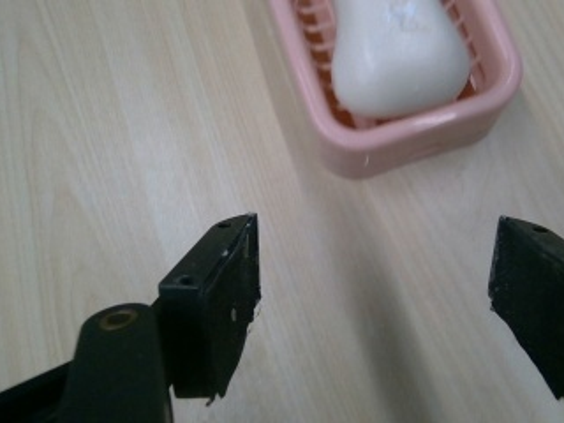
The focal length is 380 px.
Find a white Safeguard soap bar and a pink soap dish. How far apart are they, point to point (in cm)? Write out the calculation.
White Safeguard soap bar: pixel (402, 60), depth ≈ 13.3 cm
Pink soap dish: pixel (367, 145), depth ≈ 14.2 cm
Offset in the image plane ≈ 3.0 cm
Depth offset = 14.2 − 13.3 = 0.9 cm
Straight-line distance = √(offset in the image plane² + depth offset²) = √(3.0² + 0.9²) = 3.1 cm
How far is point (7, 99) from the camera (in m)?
0.185
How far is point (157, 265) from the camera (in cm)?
16.9
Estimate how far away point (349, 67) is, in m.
0.137
